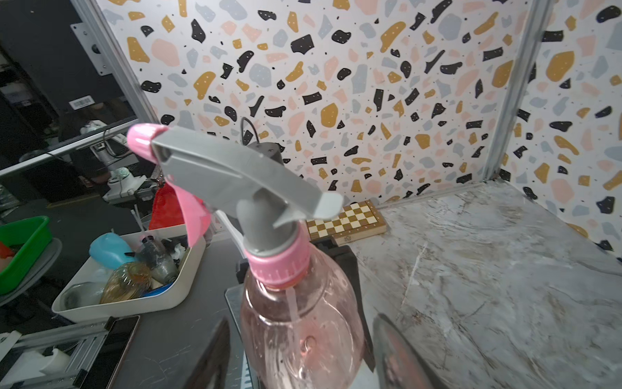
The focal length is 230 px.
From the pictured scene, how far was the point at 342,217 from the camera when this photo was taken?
0.742 meters

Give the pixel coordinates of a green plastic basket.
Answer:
(19,262)

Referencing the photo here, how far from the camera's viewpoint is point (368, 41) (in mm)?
607

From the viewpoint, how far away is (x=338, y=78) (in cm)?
64.2

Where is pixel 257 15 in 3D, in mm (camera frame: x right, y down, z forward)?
(-127, -396, 546)

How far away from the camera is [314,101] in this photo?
66.4 cm

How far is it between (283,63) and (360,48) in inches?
8.09

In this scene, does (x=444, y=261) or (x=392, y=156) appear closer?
(x=444, y=261)

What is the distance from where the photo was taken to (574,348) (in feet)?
1.421

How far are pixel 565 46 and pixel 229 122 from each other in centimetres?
84.8

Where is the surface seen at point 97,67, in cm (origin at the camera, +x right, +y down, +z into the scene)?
(-58.8, -32.5, 61.3)

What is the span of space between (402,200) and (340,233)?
0.970 ft

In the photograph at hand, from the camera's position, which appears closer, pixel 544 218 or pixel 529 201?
pixel 544 218

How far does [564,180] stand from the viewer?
63.5 cm

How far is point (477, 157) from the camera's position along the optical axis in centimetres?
82.3

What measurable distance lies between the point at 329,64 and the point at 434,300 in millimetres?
597

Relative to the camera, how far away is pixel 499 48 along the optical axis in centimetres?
64.7

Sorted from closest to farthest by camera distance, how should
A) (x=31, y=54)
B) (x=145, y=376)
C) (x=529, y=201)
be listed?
(x=145, y=376) → (x=31, y=54) → (x=529, y=201)
